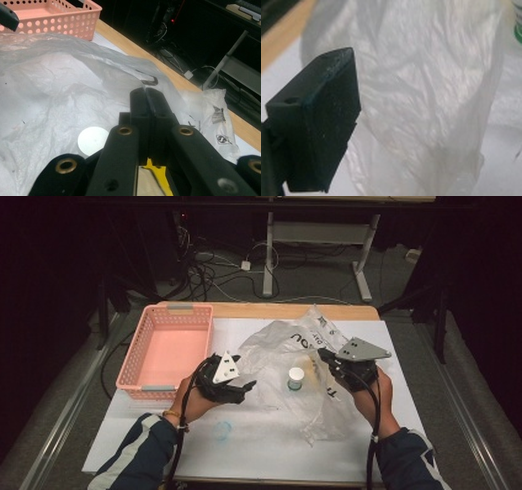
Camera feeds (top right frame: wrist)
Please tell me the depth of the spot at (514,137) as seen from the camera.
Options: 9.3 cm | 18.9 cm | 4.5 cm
18.9 cm

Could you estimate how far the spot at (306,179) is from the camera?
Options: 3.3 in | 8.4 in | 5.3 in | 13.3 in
3.3 in

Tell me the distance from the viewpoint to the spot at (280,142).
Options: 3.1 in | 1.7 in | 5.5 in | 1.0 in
3.1 in

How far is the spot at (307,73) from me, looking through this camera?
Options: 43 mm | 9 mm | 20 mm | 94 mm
94 mm

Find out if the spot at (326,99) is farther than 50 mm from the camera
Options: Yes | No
Yes

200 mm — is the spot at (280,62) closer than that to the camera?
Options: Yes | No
No

